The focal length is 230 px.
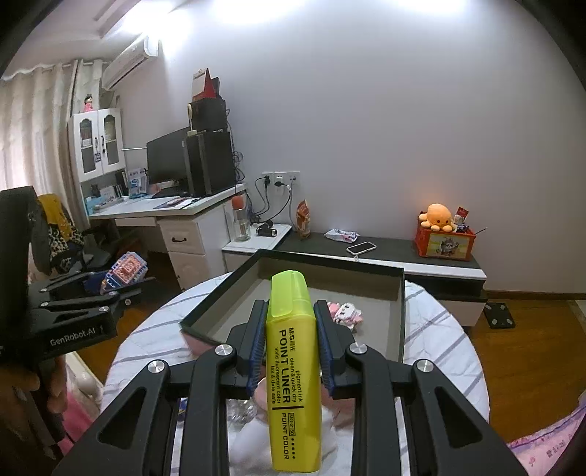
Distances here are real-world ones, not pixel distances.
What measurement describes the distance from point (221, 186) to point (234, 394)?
51.95 inches

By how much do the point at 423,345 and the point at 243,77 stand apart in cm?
156.0

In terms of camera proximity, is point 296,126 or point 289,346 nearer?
point 289,346

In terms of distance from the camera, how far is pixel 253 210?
4.938 feet

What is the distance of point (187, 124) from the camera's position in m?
1.370

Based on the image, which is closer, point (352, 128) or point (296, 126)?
point (352, 128)

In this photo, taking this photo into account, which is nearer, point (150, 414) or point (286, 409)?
point (150, 414)

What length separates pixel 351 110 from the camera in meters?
1.032

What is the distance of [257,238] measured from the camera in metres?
1.312

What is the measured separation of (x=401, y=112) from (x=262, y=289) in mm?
1173

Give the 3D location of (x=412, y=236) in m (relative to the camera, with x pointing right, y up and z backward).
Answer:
(0.755, 0.088, -1.239)

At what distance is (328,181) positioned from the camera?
127.1cm

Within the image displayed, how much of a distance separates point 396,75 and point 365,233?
0.983 m

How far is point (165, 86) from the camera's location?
1257mm

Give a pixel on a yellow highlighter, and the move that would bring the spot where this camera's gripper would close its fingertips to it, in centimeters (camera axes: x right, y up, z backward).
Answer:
[293,365], offset (0.1, -1.1, 4.4)

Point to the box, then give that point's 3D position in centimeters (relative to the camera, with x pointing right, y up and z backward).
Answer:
[219,293], at (-11.1, -6.8, -34.7)

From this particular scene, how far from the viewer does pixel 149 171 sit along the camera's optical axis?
1.459 m

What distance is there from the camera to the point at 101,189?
1.621 meters

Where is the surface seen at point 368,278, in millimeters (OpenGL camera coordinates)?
(139, -49, -376)
